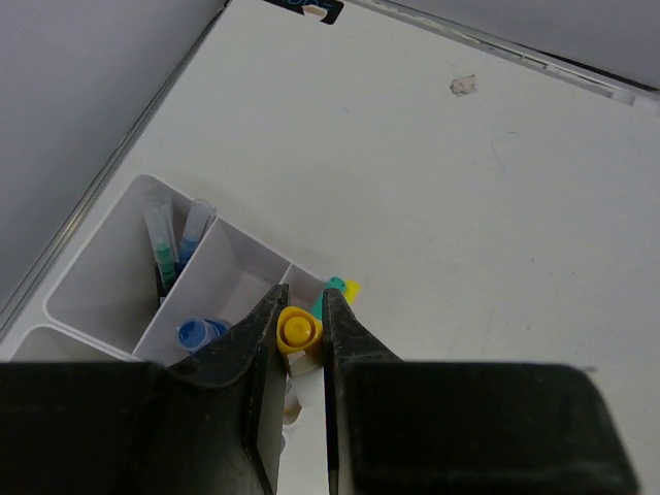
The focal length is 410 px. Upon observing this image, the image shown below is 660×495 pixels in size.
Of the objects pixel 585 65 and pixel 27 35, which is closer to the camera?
pixel 27 35

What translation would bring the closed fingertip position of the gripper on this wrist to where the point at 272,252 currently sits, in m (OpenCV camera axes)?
(-0.026, -0.016, 0.110)

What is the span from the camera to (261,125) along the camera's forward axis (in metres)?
0.397

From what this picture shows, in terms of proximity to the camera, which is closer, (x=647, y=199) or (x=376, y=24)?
(x=647, y=199)

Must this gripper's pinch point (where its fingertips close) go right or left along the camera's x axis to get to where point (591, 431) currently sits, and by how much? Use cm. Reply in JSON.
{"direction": "right", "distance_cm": 2.6}

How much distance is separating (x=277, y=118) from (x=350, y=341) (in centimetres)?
34.6

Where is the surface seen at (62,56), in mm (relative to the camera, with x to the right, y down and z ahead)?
(-213, -160, 328)

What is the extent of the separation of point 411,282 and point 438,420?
32.9 cm

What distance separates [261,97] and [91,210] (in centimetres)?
19.9

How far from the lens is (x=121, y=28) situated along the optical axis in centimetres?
37.1

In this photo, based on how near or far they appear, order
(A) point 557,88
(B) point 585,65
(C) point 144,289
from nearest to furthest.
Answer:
1. (C) point 144,289
2. (A) point 557,88
3. (B) point 585,65

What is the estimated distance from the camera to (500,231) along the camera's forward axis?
366mm

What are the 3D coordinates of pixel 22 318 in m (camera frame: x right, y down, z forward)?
(-0.261, 0.058, 0.349)

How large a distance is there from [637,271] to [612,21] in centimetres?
24.3

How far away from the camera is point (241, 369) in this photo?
74mm

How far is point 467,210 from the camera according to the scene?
14.64 inches

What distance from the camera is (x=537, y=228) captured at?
1.205 feet

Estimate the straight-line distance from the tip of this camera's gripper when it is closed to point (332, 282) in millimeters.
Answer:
109

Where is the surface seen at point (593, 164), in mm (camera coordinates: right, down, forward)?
(262, -84, 387)

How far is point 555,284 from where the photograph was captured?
1.157ft

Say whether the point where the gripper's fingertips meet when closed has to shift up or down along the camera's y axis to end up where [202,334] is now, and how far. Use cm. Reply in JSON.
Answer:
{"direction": "down", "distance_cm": 2.6}

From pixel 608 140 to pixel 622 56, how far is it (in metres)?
0.100

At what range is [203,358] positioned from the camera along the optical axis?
8.2 centimetres

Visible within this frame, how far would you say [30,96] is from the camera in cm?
31.7

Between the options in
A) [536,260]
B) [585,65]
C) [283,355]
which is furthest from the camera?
[585,65]

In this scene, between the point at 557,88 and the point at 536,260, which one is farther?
the point at 557,88

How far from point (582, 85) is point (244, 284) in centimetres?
40.2
